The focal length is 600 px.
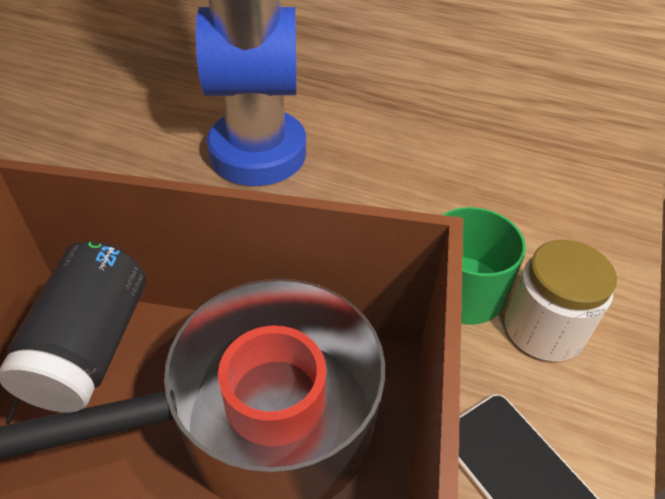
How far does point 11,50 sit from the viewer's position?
3.101 ft

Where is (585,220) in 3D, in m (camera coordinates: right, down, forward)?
(0.302, -0.035, 0.721)

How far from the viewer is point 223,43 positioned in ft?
2.06

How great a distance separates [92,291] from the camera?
0.42m

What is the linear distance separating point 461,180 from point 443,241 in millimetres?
301

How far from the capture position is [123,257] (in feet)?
1.48

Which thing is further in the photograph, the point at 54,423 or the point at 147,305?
the point at 147,305

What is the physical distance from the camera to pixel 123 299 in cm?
44.1

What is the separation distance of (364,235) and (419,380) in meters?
0.15

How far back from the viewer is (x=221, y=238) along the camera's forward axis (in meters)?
0.52

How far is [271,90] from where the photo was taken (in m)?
0.67

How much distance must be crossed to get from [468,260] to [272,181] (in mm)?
256

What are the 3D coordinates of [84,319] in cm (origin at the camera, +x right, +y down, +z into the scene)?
(-17.1, 4.8, 41.1)

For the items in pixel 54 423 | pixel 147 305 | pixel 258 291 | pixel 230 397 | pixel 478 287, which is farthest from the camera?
pixel 147 305

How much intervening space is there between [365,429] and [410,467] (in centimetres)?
9.9

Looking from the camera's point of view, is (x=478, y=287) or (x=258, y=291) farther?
(x=478, y=287)

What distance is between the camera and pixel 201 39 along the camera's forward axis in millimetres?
626
